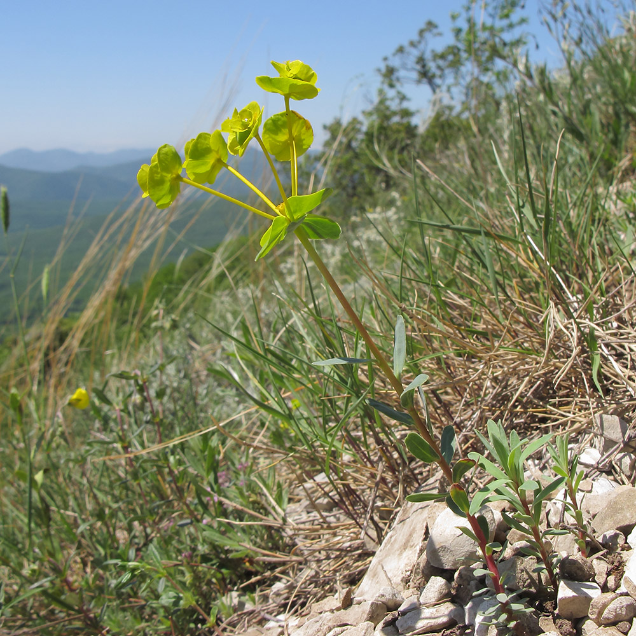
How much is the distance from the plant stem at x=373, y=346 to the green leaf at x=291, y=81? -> Estimated: 15.1 cm.
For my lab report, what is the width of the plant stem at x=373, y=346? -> The plant stem at x=373, y=346: about 0.4 cm.
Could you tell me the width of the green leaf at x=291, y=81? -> The green leaf at x=291, y=81: about 2.0 cm.
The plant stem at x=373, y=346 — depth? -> Maybe 42.7 cm.
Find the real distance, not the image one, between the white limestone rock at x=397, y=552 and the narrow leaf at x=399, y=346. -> Looks like 17.0 cm.
